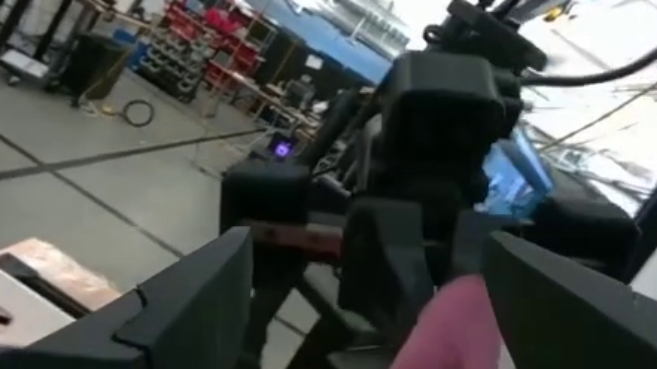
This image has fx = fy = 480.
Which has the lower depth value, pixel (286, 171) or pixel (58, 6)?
Pixel (286, 171) is closest.
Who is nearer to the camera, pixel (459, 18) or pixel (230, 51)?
Pixel (459, 18) is the nearer one.
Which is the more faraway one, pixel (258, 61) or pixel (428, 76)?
Pixel (258, 61) is farther.
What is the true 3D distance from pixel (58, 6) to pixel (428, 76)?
Approximately 4.39 metres.
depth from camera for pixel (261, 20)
The camera is 5.04 metres from pixel (261, 20).
